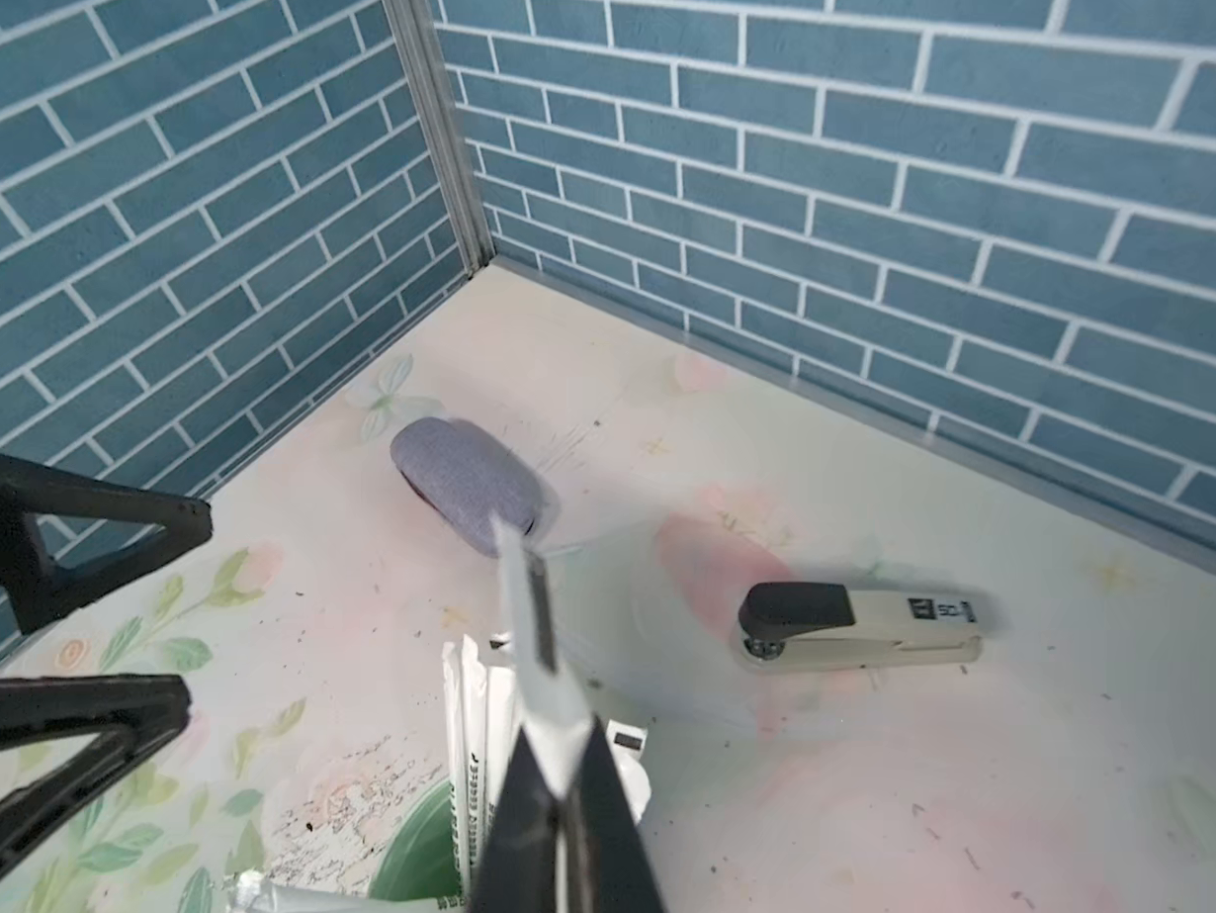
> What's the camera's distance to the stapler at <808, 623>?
Approximately 16.5 in.
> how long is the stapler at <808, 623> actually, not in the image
Approximately 5.9 in.
